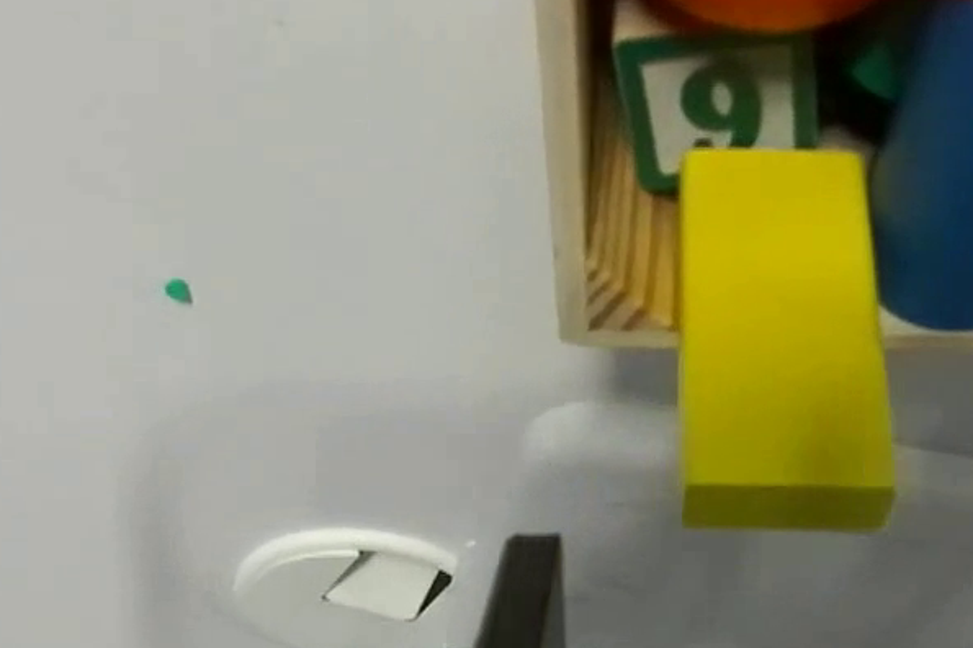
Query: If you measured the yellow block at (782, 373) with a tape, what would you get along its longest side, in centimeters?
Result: I'd put the yellow block at (782, 373) at 5.9cm.
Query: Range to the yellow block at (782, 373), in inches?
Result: I'd say 6.7in.
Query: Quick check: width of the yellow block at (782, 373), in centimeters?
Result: 2.9cm wide.
